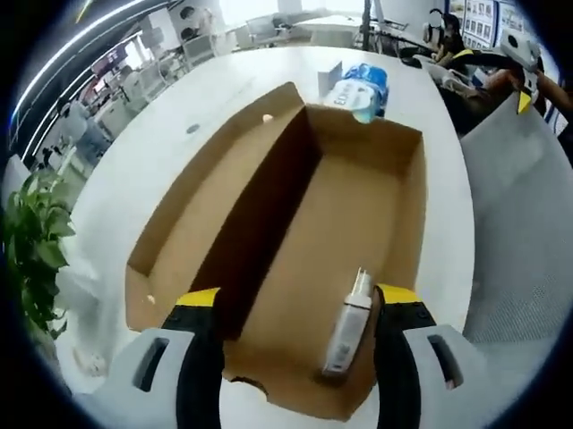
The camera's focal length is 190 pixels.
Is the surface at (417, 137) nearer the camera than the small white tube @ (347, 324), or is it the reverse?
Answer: The small white tube @ (347, 324).
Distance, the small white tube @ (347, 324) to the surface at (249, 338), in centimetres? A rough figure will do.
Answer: Around 11 centimetres.
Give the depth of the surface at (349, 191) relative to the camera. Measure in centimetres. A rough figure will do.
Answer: Around 25 centimetres.
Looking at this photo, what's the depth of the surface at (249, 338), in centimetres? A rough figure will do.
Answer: Around 17 centimetres.
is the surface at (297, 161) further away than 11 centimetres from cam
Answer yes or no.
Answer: Yes.
